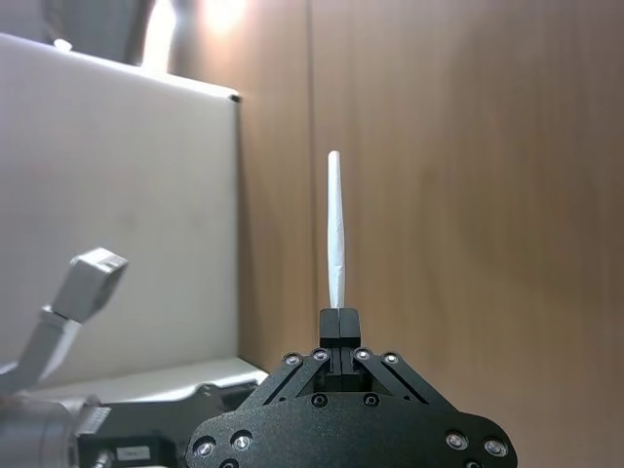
- range to point (292,325): 27.2in.
- point (255,212) vs point (411,418) farther: Point (255,212).
- point (530,136) / point (578,48) distance: 2.9in.
- true distance point (292,325) to point (593,110): 21.1in.
